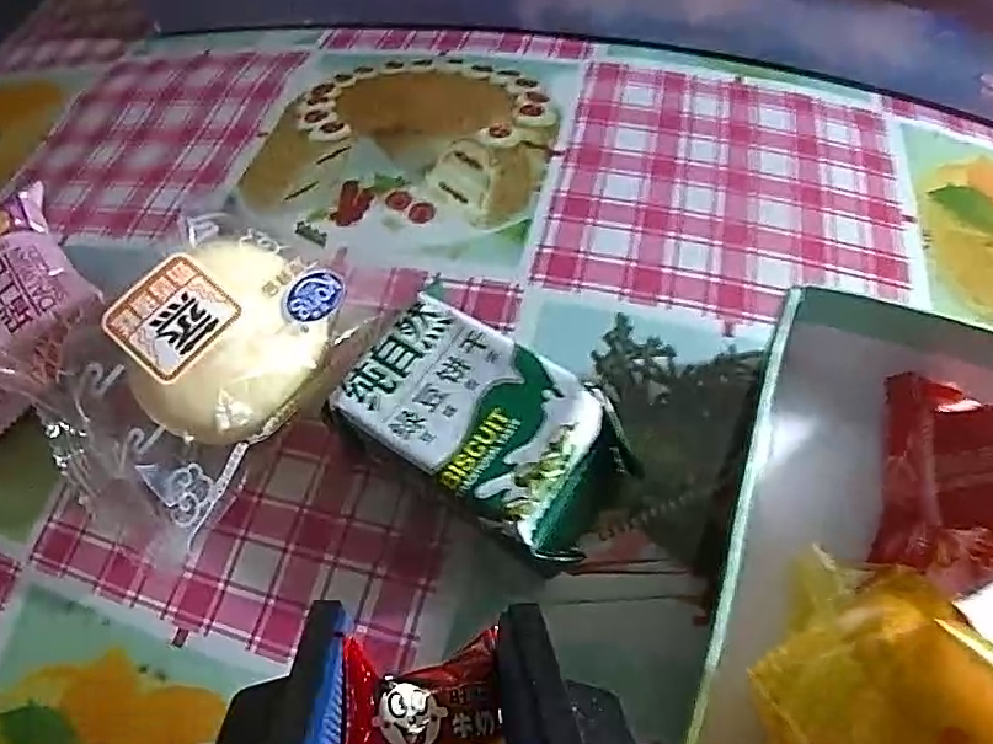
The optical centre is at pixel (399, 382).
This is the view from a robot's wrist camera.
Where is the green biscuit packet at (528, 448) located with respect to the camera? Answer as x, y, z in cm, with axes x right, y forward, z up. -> (2.6, 17.2, -0.6)
